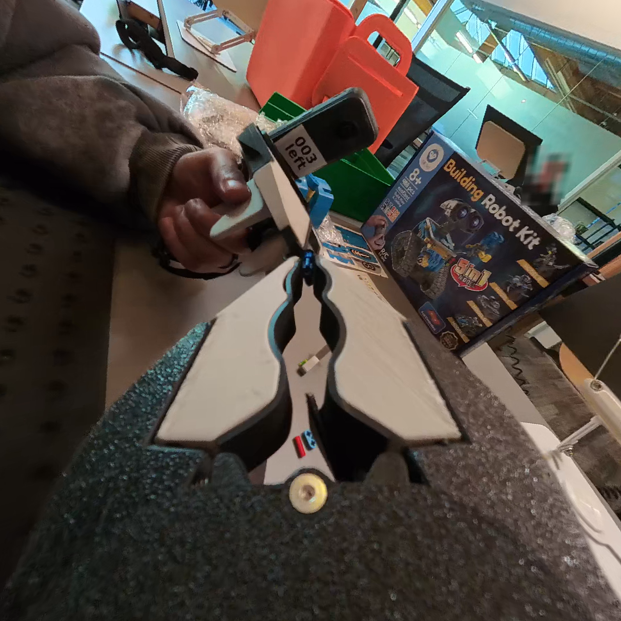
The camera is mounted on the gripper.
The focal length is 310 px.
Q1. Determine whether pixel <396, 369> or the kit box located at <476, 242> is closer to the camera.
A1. pixel <396, 369>

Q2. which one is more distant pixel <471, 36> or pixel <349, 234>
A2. pixel <471, 36>

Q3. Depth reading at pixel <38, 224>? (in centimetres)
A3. 22.9

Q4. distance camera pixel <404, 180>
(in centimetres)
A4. 57.2

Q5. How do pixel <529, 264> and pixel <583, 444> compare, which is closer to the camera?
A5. pixel <529, 264>

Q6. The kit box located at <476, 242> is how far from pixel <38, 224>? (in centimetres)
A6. 51.7

